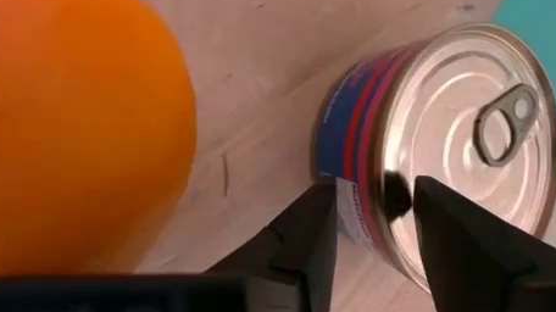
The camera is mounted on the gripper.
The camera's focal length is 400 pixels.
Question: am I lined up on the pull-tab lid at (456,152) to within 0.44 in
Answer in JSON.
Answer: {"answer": false}

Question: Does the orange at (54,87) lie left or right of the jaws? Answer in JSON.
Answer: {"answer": "left"}

